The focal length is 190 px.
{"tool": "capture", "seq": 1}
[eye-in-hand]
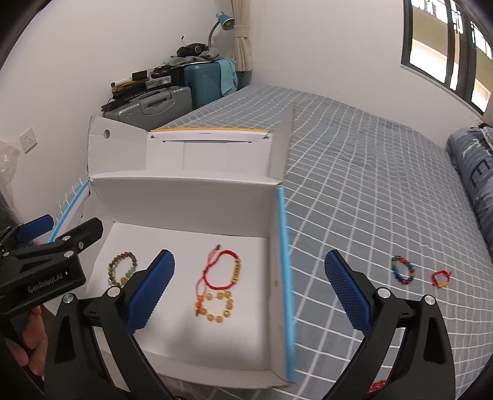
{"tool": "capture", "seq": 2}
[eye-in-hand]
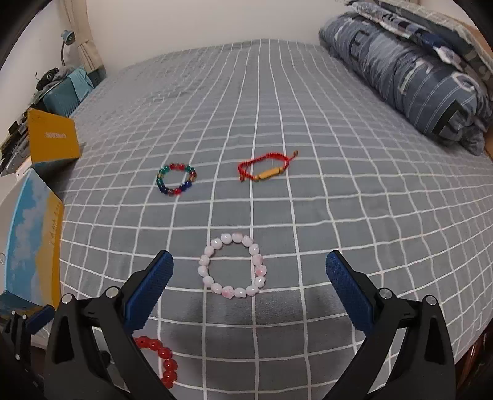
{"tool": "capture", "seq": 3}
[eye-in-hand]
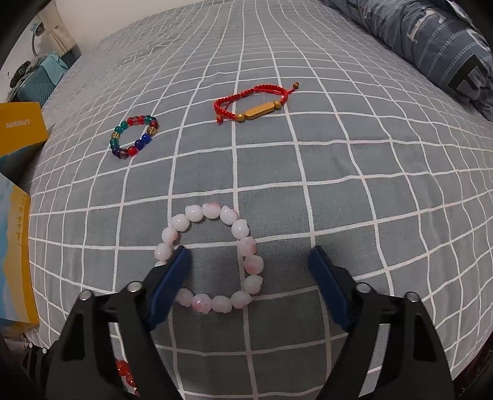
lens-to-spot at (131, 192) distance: 0.135 meters.
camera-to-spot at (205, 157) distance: 0.142 meters.
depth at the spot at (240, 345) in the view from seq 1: 0.194 meters.
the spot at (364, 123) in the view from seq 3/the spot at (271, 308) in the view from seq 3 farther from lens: The spot at (364, 123) in the view from seq 3.
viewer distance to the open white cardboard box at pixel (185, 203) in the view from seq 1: 0.277 meters.
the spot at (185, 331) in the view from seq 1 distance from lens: 0.200 meters.
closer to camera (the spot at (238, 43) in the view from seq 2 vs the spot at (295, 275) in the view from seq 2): The spot at (295, 275) in the view from seq 2.
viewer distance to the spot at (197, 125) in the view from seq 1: 0.706 meters.
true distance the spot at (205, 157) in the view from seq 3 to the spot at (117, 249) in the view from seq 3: 0.101 meters.
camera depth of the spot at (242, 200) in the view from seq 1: 0.267 meters.
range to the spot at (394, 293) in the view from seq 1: 0.233 meters.
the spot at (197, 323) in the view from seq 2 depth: 0.150 meters.
